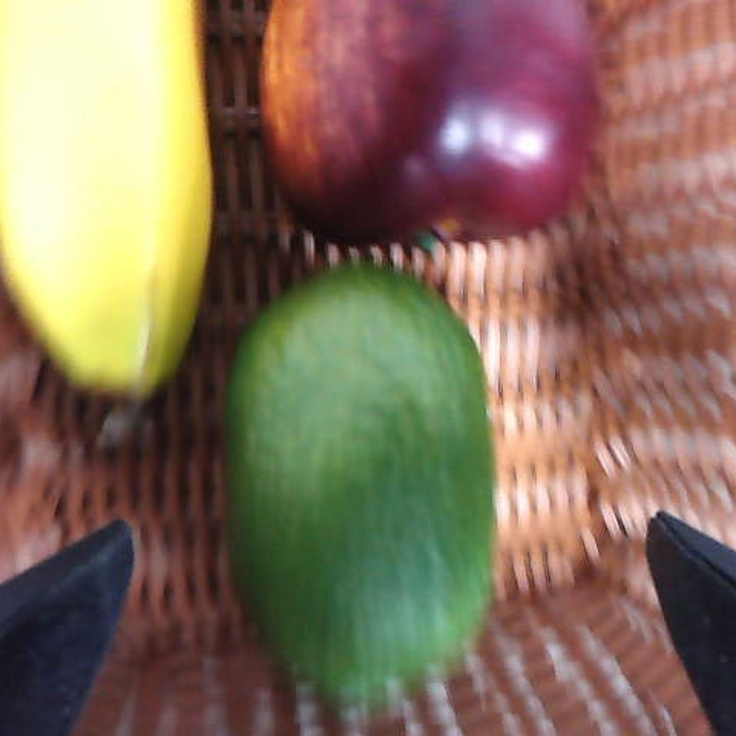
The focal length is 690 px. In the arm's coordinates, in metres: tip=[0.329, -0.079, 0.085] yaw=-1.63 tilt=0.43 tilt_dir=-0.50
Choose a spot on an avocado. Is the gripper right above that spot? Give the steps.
Avocado: pixel (359, 476)
Where the gripper would land: (398, 535)
Offset right in the picture ≈ -0.007 m
Offset up in the picture ≈ 0.011 m
Picture right, in the arm's axes = (cos(yaw), sin(yaw)) = (cos(-1.63), sin(-1.63)) = (-0.059, -0.998)
Picture up, in the arm's axes = (-sin(yaw), cos(yaw)) = (0.998, -0.059)
Move = offset right × picture right + offset up × picture up = -0.007 × (-0.059, -0.998) + 0.011 × (0.998, -0.059) = (0.011, 0.006) m
Target = tip + move = (0.329, -0.079) + (0.011, 0.006) = (0.340, -0.073) m
Length of the move = √(0.011² + 0.006²) = 0.013 m
Lined up (within 0.02 m)? 0.013 < 0.02, so yes
